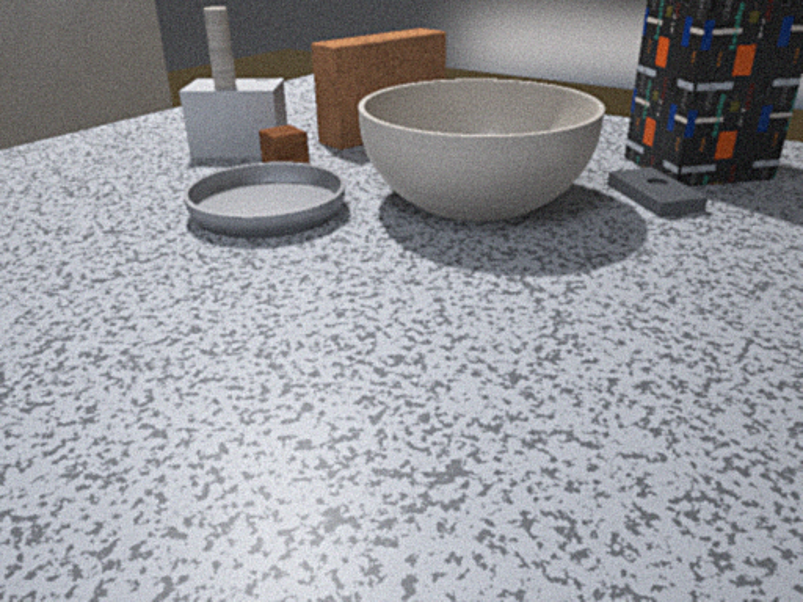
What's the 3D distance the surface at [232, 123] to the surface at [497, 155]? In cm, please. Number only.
26.7
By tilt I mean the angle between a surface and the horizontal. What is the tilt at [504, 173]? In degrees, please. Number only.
78
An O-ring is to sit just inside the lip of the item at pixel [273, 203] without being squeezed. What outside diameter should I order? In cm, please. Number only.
10.2
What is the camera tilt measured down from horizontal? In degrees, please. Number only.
29
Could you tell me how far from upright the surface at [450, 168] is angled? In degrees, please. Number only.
10
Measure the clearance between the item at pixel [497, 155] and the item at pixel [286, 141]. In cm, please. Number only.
7.0
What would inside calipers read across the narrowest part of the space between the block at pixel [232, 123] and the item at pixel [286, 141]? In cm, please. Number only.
1.0
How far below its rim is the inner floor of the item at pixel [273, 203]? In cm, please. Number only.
1.3
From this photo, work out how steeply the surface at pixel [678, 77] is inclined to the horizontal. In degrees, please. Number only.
90
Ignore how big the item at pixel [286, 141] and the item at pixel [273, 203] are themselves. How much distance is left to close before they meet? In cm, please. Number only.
2.4
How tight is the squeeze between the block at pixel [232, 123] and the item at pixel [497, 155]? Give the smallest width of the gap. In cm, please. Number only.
10.5
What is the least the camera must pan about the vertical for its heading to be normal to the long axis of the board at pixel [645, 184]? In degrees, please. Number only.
75
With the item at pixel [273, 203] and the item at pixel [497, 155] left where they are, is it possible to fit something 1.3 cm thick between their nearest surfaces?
yes
